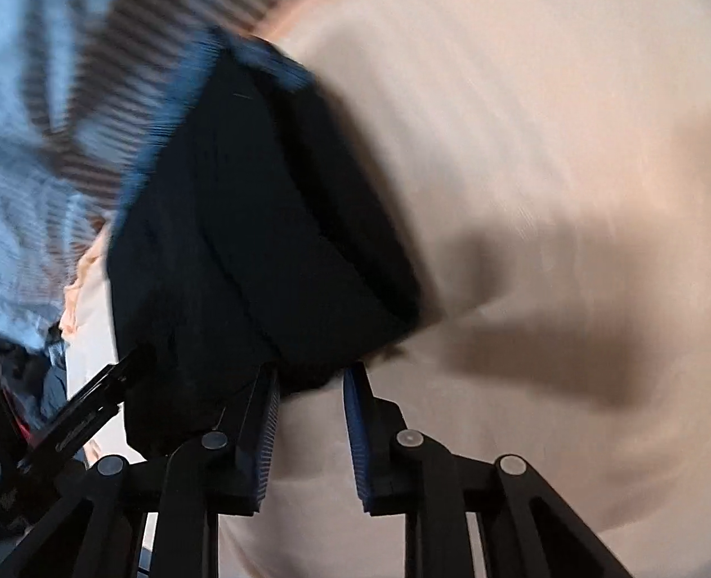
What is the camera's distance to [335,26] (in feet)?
0.576

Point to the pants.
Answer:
(234,240)

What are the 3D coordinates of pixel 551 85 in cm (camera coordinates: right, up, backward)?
(8.5, 8.3, -11.1)

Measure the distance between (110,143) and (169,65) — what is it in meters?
0.109

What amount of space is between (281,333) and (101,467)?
8.0cm

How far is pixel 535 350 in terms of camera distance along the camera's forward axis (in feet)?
0.389

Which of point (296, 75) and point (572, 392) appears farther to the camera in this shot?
point (296, 75)

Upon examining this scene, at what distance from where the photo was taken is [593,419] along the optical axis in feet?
0.343

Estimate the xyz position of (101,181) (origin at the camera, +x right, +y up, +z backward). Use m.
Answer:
(-0.264, 0.116, -0.284)

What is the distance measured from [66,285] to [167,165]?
17.69 inches

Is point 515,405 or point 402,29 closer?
point 515,405

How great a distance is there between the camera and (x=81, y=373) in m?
0.443

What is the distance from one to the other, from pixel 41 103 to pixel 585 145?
1.214ft

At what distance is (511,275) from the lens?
0.125 metres

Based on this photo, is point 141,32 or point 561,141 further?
point 141,32

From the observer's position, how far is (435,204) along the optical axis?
14.3 centimetres

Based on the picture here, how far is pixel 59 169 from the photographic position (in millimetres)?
246

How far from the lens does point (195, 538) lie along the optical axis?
4.2cm
